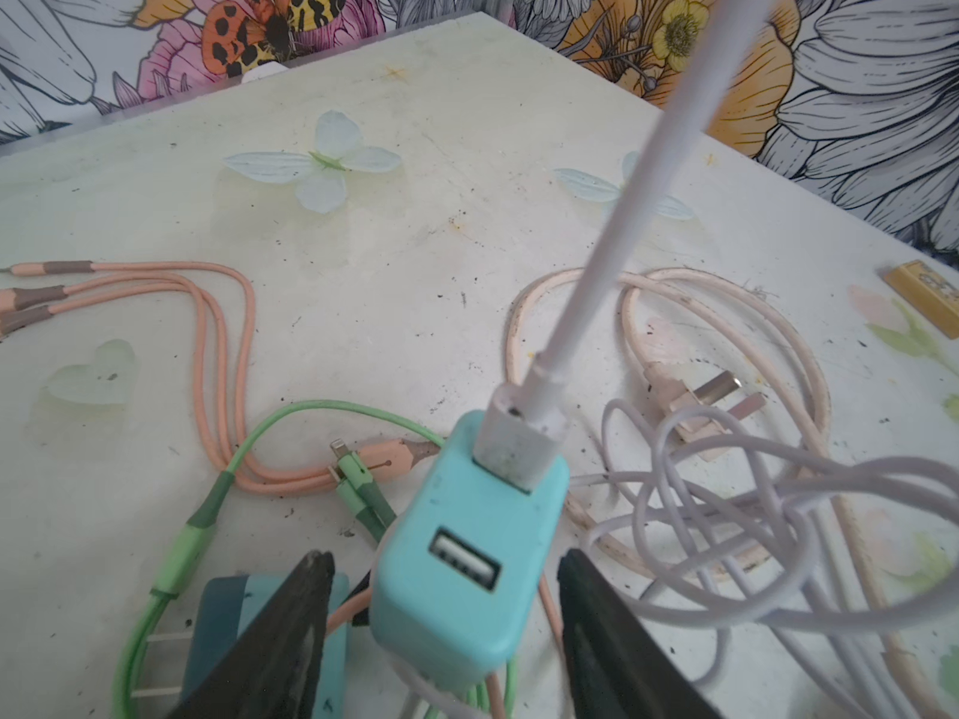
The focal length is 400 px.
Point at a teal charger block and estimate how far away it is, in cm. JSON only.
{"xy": [469, 543], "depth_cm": 7.0}
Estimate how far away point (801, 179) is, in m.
0.446
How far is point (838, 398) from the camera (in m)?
0.248
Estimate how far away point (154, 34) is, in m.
0.303
